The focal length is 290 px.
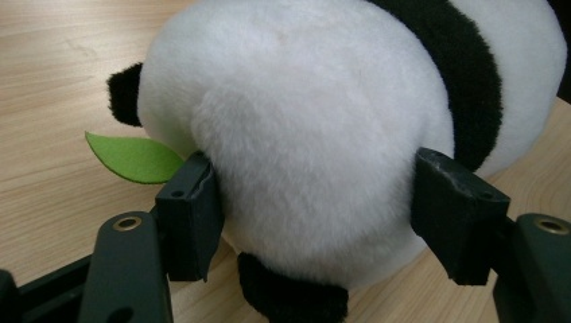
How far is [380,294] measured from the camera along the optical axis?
0.156 m

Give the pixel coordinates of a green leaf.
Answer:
(132, 158)

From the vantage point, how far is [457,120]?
101 millimetres

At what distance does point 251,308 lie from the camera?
0.449ft

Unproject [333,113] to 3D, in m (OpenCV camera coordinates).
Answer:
(0.012, -0.012, 0.074)

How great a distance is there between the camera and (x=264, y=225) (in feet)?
0.258

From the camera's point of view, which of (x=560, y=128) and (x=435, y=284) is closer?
(x=435, y=284)

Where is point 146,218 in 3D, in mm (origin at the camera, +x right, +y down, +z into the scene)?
(-32, 13, 68)

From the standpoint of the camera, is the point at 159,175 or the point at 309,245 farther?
the point at 159,175

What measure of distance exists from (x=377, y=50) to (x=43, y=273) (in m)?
0.160

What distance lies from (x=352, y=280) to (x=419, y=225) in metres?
0.024

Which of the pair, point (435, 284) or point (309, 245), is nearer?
point (309, 245)

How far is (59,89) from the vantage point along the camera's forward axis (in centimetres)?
19.3

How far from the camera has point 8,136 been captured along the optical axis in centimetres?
16.3

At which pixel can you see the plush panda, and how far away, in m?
(302, 135), 0.072 m

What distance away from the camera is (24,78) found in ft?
0.629

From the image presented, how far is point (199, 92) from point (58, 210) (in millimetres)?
118

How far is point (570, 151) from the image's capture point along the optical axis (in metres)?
0.309

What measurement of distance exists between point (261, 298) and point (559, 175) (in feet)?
1.079
